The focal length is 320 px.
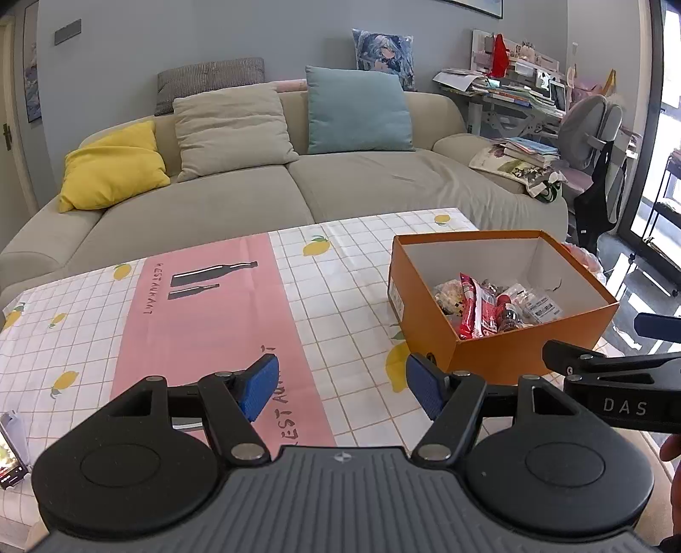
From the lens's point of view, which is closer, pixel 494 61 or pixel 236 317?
pixel 236 317

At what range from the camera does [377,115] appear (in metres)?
1.187

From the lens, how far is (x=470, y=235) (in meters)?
0.468

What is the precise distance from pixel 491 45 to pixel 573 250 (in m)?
1.322

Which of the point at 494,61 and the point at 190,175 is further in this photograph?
the point at 494,61

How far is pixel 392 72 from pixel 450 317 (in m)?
1.422

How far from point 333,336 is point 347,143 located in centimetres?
98.7

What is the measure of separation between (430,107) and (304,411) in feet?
5.058

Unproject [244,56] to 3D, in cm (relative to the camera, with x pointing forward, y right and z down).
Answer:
(114.8, -45.6, -106.6)

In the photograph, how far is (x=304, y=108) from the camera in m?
1.199

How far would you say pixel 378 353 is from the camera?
42.4 centimetres

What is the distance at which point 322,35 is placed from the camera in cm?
118.7

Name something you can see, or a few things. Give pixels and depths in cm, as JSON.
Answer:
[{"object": "tablecloth", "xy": [204, 306], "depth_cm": 49.7}]

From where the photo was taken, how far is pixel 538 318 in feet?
1.294

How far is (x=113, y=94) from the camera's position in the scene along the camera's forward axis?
1007 mm

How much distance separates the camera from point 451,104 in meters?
1.416

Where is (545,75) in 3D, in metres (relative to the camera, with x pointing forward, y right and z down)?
(1.296, 1.227, -1.264)

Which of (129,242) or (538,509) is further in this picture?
(129,242)
